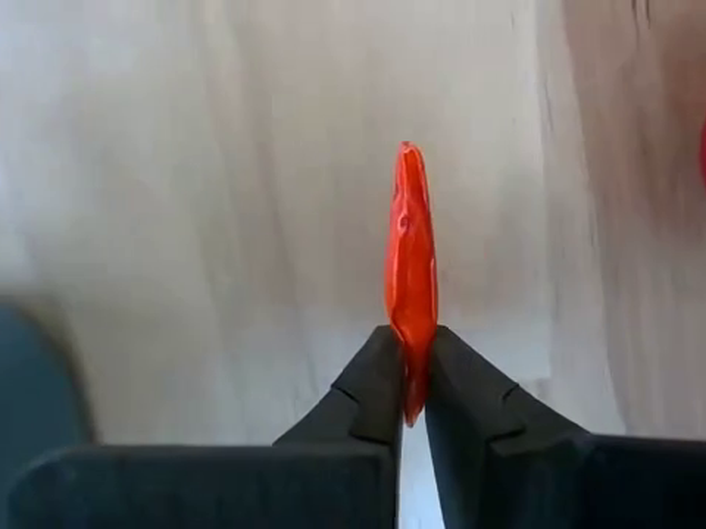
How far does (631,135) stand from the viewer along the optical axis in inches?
4.37

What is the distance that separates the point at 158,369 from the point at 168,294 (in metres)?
0.023

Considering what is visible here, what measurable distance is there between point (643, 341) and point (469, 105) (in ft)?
0.252

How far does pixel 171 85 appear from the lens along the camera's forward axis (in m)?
0.116

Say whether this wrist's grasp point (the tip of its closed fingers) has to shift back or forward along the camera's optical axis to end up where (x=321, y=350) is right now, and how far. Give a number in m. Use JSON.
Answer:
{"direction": "forward", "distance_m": 0.020}

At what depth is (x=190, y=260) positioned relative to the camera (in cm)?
12.6

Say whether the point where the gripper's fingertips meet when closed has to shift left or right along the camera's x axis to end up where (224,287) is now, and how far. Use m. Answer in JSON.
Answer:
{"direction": "left", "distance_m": 0.048}

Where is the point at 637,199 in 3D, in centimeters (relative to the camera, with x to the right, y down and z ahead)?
(7.0, -1.6, 11.4)

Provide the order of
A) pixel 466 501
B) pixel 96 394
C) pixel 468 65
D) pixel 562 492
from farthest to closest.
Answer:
pixel 96 394 > pixel 468 65 > pixel 466 501 > pixel 562 492

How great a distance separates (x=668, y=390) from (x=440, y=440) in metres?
0.085

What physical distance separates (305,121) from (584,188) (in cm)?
7.0

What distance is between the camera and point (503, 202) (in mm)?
117

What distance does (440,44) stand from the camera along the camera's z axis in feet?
0.359

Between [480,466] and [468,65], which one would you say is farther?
[468,65]

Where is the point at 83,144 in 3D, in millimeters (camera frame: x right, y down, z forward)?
(-67, -30, 121)

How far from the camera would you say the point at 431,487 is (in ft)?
0.450

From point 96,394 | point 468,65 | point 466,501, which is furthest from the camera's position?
point 96,394

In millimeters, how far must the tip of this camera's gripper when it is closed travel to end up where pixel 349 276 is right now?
27

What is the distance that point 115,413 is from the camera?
5.44 inches

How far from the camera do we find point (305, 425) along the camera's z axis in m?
0.063

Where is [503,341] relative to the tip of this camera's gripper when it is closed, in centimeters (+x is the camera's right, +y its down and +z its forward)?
(2.6, 0.1, 1.6)

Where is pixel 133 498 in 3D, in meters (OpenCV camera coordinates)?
(-0.017, 0.018, 0.036)

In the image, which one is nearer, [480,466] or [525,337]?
[480,466]

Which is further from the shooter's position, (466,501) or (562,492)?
(466,501)

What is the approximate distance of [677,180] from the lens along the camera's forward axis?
112 millimetres

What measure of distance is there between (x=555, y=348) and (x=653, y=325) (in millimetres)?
26

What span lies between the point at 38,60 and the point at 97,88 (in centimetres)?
1.5
